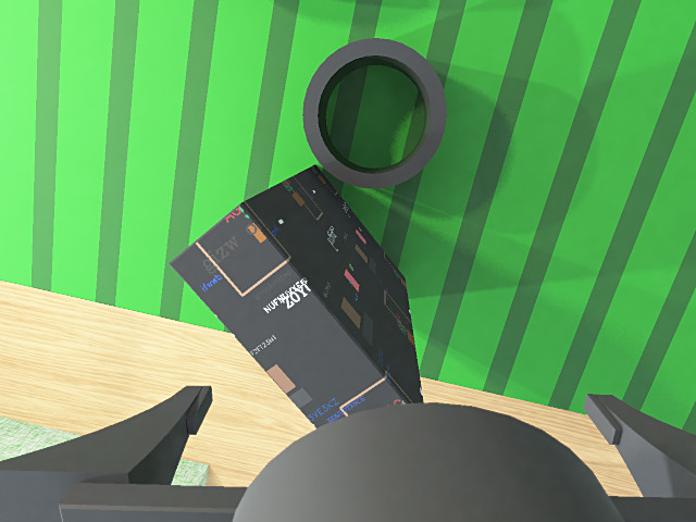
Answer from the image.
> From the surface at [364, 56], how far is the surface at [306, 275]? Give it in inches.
7.3 inches
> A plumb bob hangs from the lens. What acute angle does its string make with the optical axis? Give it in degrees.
16 deg
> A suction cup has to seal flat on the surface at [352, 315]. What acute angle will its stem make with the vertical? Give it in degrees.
90 deg
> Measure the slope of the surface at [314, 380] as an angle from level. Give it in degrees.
0 deg
